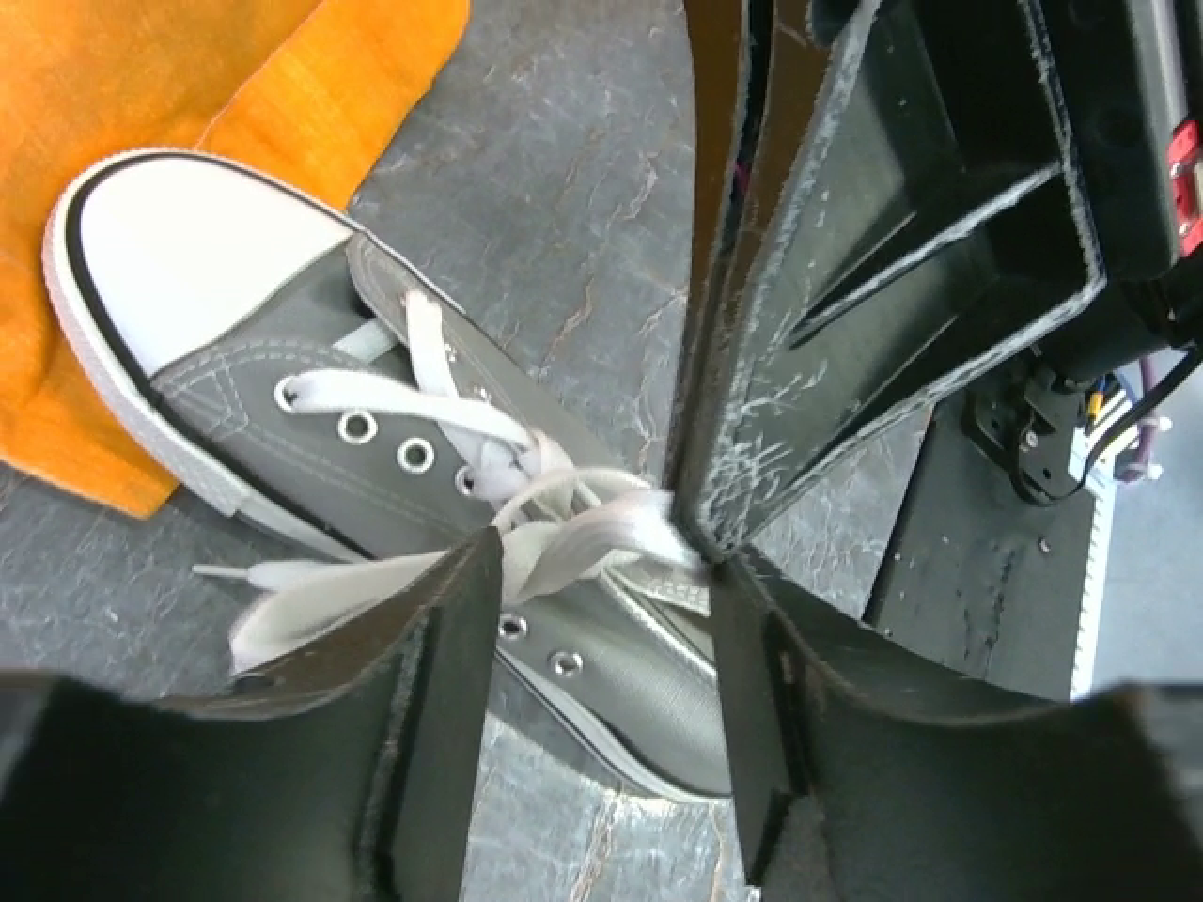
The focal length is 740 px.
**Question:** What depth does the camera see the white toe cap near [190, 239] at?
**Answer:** 18.0 centimetres.

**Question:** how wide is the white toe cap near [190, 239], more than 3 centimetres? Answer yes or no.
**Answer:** Yes.

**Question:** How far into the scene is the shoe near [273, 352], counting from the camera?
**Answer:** 17.5 centimetres.

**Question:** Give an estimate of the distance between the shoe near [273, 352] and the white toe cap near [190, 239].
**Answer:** 3.7 centimetres.

